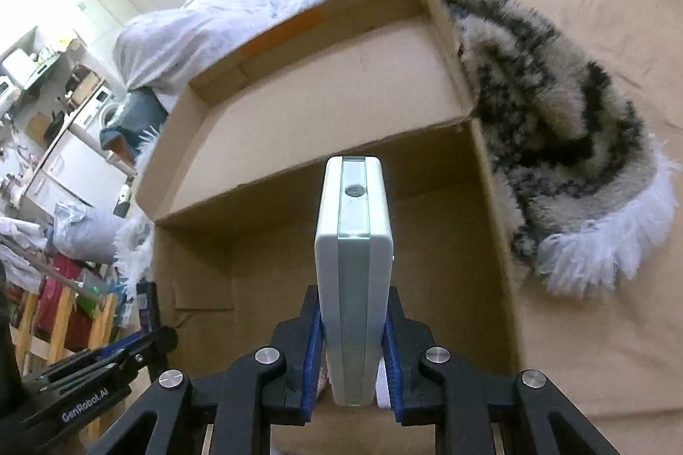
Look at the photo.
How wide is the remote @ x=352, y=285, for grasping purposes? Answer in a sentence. Width-wise, the remote @ x=352, y=285 comes in at 2.0 cm.
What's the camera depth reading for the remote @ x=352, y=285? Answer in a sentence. The distance from the camera to the remote @ x=352, y=285 is 8.6 cm.
